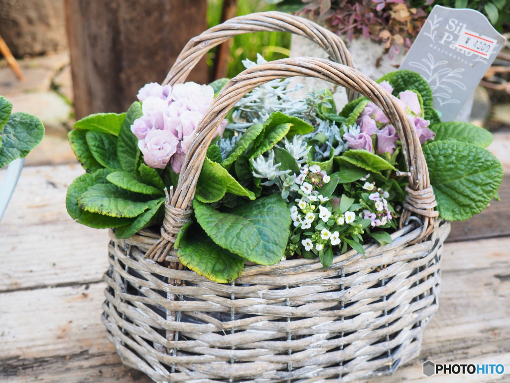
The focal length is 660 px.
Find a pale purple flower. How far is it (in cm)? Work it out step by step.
Pixel: (193, 96)
Edges: (172, 91), (212, 100)
Apparent size = sqrt((212 - 172)^2 + (100 - 91)^2) = 41 px
Actual size: about 3.1 cm
Depth = focal length * actual size / apparent size = 660 * 3.1 / 41 = 49.9 cm
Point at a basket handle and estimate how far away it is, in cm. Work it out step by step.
Pixel: (291, 69)
Edges: (187, 153), (411, 126)
Apparent size = sqrt((411 - 187)^2 + (153 - 126)^2) = 226 px
Actual size: about 15.2 cm
Depth = focal length * actual size / apparent size = 660 * 15.2 / 226 = 44.4 cm
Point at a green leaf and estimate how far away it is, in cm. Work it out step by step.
Pixel: (249, 228)
Edges: (196, 218), (289, 234)
Apparent size = sqrt((289 - 196)^2 + (234 - 218)^2) = 94 px
Actual size: about 6.4 cm
Depth = focal length * actual size / apparent size = 660 * 6.4 / 94 = 44.9 cm
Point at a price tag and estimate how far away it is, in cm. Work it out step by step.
Pixel: (476, 43)
Edges: (458, 38), (493, 48)
Apparent size = sqrt((493 - 458)^2 + (48 - 38)^2) = 36 px
Actual size: about 3.1 cm
Depth = focal length * actual size / apparent size = 660 * 3.1 / 36 = 56.8 cm
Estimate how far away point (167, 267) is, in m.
0.468
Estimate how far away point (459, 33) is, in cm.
55.4
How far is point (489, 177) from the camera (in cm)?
49.8
